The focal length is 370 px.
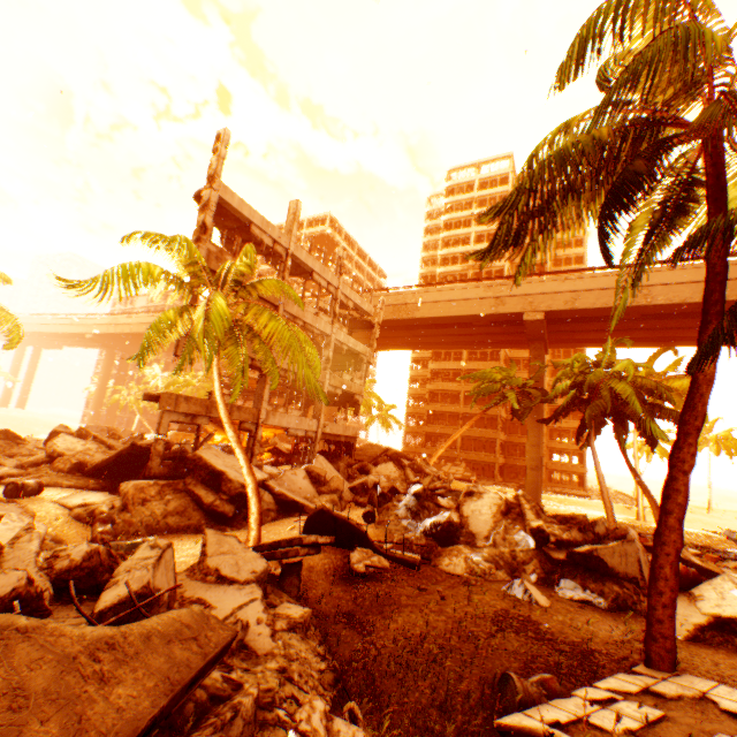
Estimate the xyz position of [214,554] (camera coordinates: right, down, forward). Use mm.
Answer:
(-3095, 3744, 7418)

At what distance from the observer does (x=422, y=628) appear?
304 inches

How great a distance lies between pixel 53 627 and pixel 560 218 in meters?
10.6

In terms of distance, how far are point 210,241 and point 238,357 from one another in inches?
328

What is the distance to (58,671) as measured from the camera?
3023 mm

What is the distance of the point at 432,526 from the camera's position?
13.1m

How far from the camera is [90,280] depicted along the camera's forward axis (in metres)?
8.18

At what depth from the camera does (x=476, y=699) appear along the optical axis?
5.95 meters

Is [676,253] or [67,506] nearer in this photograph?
[676,253]

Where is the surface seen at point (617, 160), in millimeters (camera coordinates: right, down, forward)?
(5029, -4193, 7434)

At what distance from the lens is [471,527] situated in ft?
44.5

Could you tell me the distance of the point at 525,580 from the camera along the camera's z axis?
9680 millimetres

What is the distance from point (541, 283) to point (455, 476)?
24123 millimetres

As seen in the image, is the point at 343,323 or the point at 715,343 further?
the point at 343,323

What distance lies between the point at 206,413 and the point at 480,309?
26207 millimetres

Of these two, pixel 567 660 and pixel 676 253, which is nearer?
pixel 676 253

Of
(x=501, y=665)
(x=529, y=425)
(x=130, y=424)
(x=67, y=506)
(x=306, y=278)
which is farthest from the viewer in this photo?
(x=130, y=424)

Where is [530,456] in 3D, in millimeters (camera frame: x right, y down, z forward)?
(14283, 7777, 32531)

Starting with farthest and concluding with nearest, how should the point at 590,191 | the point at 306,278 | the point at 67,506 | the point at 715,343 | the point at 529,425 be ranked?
the point at 529,425 → the point at 306,278 → the point at 67,506 → the point at 590,191 → the point at 715,343

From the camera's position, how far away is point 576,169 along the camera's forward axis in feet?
21.4

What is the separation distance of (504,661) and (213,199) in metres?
17.6

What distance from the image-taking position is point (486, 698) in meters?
5.98

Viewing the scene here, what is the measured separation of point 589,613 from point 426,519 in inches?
222
